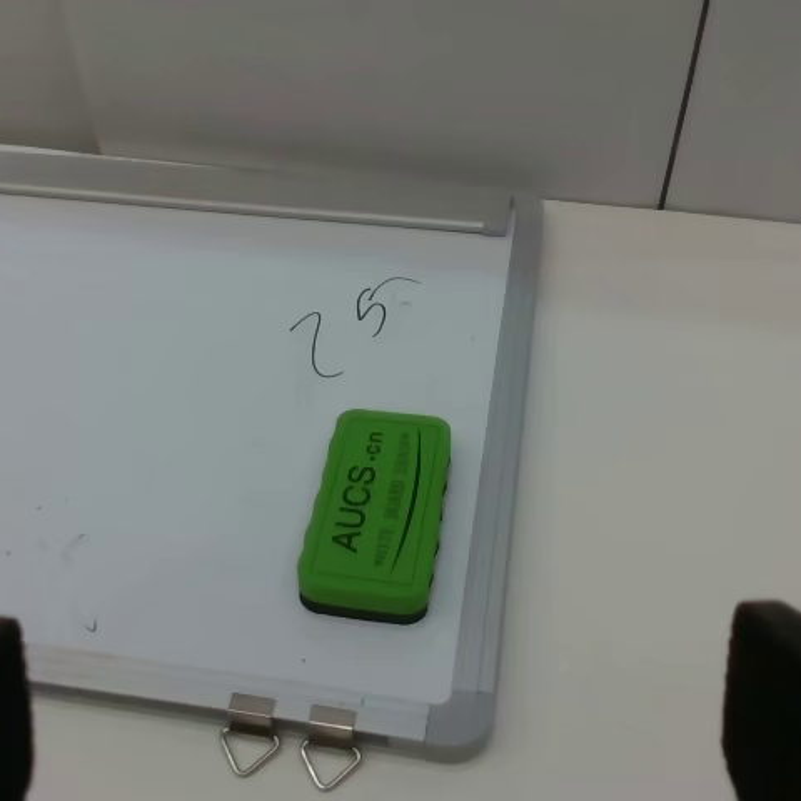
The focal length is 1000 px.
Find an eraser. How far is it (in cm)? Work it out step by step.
Position in the image: (376, 516)
Opposite edges: (313, 505), (439, 523)
Apparent size = √((439 − 313)² + (523 − 505)²) = 127 px
Physical size ≈ 5.7 cm
Depth = focal length × physical size ÷ apparent size = 1000 × 5.7 ÷ 127 = 44.9 cm
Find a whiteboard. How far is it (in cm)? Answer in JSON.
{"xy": [62, 367], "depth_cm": 56.7}
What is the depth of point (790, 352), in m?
0.548
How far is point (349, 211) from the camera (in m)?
0.660
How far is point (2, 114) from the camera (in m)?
0.730
